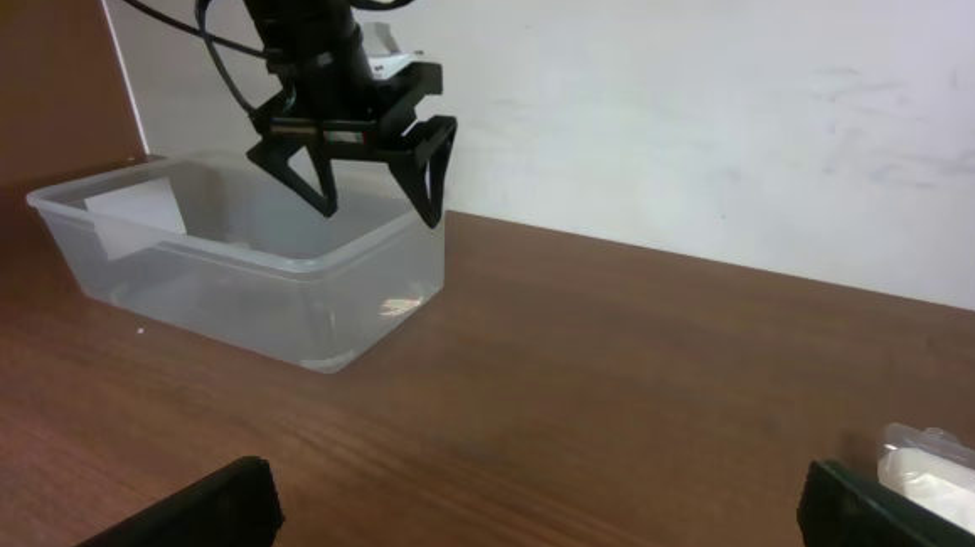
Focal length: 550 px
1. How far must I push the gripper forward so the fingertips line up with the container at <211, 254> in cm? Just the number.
29.3
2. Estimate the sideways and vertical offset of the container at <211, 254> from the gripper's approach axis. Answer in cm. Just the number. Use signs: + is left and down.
[23.6, 7.3]
